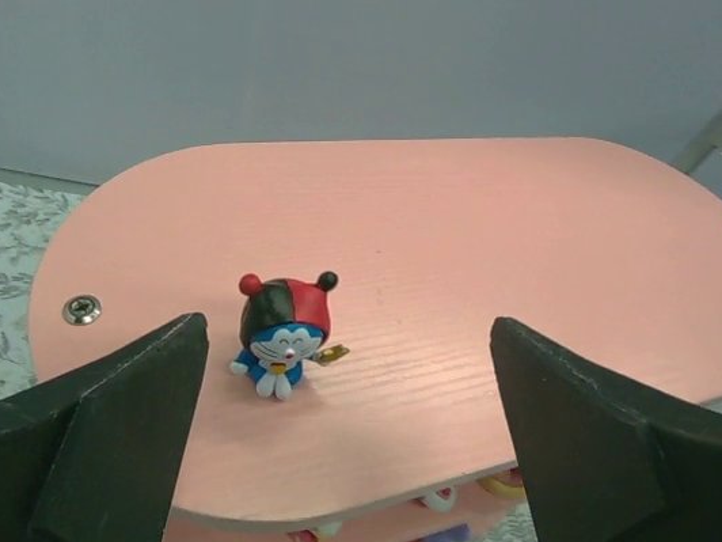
Input: How far back from the lens is the surface at x=212, y=79, in cm? Digits only.
Output: 60.1
Input: Not the pixel distance, the real one: how far is the surface at x=92, y=140 from the surface at x=45, y=237, in cm? Digits only.
Output: 13.5
Input: depth check: the surface at x=211, y=522 vs the surface at x=508, y=25, which is farther
Output: surface at x=508, y=25
Input: Is the surface at x=45, y=237 located more distant from the camera compared to the surface at x=680, y=288? Answer yes or no.
Output: Yes
Input: Next, the distance between the surface at x=212, y=79 and the surface at x=662, y=114. Give it in cm. Digits only.
Output: 55.3
Input: Distance of the surface at x=92, y=140 from the lens, in cm? Digits only.
Output: 66.0
Input: distance from the surface at x=508, y=25 to the surface at x=680, y=288, in cm? Digits only.
Output: 39.1
